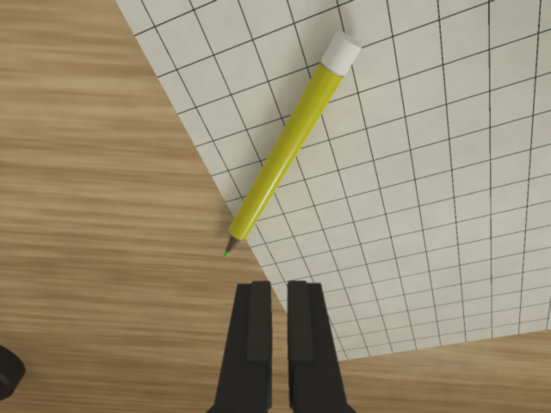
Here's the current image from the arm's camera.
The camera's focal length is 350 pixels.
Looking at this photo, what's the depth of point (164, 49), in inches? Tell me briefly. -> In camera coordinates, point (164, 49) has a depth of 6.2in.
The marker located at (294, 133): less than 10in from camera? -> Yep
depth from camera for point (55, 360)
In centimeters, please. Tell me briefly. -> The z-distance from the camera to point (55, 360) is 32.5cm.
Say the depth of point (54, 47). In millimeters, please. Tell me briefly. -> Point (54, 47) has a depth from the camera of 160mm.
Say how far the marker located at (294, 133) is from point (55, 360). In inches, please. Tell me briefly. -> The vector from the marker located at (294, 133) to point (55, 360) has a length of 12.6in.
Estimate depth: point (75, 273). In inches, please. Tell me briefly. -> In this image, the depth of point (75, 273) is roughly 9.9in.
